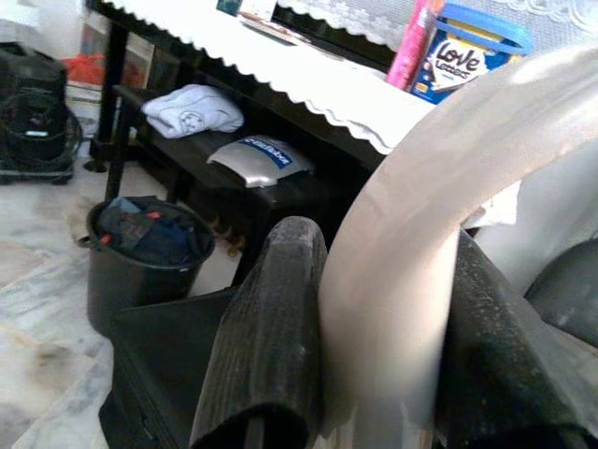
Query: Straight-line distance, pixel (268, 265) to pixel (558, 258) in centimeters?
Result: They're about 68.7 centimetres apart.
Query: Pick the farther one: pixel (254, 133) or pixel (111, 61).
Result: Farther: pixel (111, 61)
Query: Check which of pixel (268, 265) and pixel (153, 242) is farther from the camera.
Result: pixel (153, 242)
